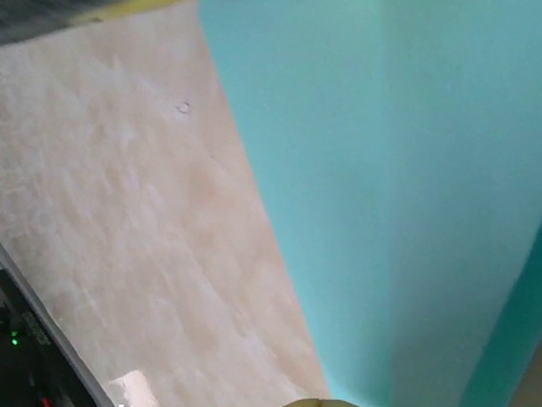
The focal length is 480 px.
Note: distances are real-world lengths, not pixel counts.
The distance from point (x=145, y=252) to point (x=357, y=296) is 4.2 in.
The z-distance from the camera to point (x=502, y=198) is 2.9 in.
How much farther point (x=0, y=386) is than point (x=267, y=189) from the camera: 8.0 in.
